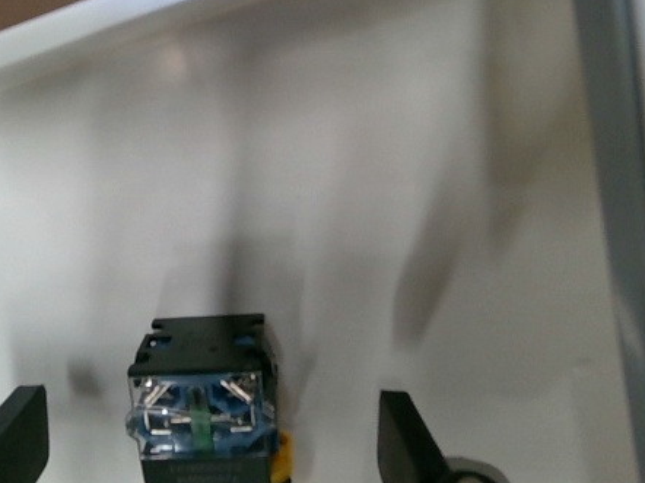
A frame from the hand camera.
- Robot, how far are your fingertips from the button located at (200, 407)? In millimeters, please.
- Roughly 25 millimeters
